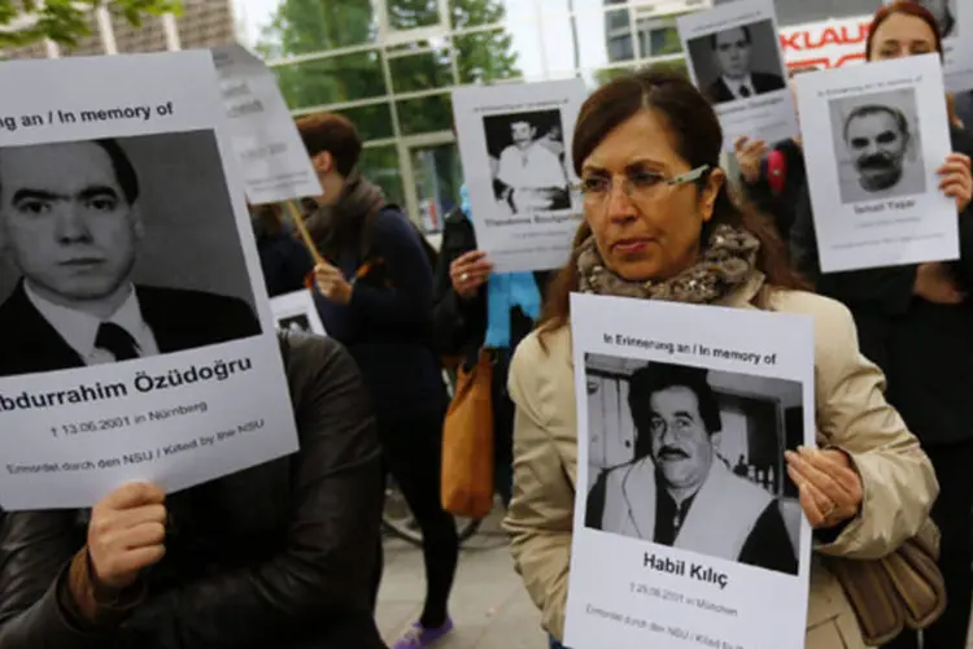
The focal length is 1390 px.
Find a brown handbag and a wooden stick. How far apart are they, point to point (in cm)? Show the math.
Brown handbag: at (470, 443), depth ≈ 325.9 cm
Wooden stick: at (304, 232), depth ≈ 356.7 cm
Gap across the image ≈ 66.9 cm
Depth gap = 356.7 - 325.9 = 30.8 cm
Distance = √(gap across the image² + depth gap²) = √(66.9² + 30.8²) = 73.6 cm
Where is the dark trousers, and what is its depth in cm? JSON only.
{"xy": [423, 502], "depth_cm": 402.8}
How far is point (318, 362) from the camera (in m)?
2.396
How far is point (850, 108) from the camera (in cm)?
286.1
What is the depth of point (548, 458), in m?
2.298
